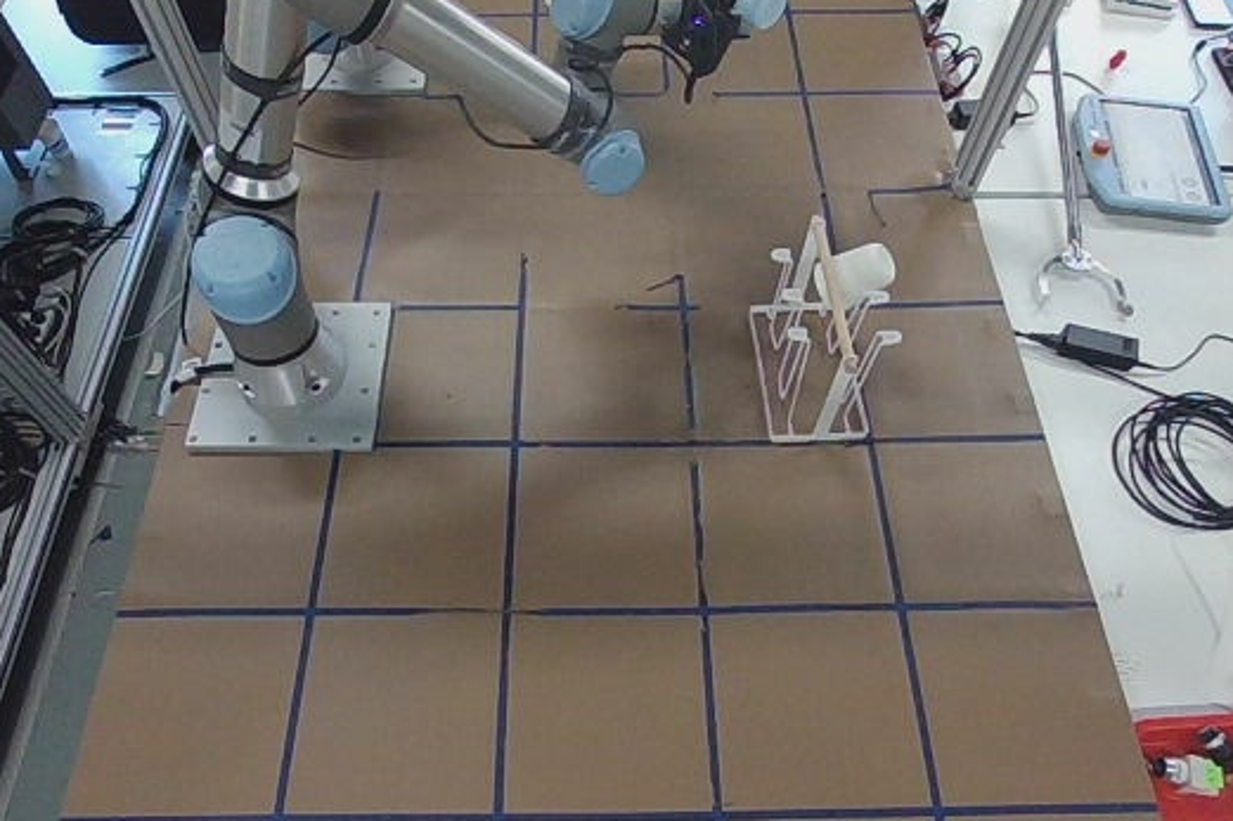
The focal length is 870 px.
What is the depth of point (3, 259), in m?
2.20
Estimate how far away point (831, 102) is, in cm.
152.0
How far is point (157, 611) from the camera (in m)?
1.06
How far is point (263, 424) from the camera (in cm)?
118.4
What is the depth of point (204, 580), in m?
1.08
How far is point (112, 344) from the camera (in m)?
2.13
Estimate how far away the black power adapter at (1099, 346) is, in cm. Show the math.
True size ≈ 11.8 cm
Edges: (1060, 337), (1138, 356)
Size in pixels = √((1138 - 1060)² + (356 - 337)²) = 80 px
Depth = focal length × true size / size in pixels = 870 × 11.8 / 80 = 128.3 cm
